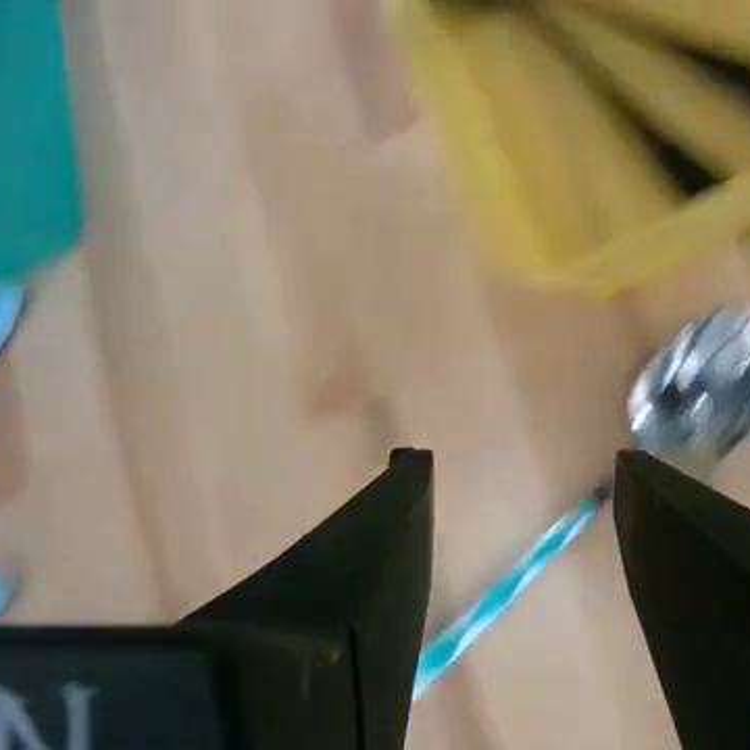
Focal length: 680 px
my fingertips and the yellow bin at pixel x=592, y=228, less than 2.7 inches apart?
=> no
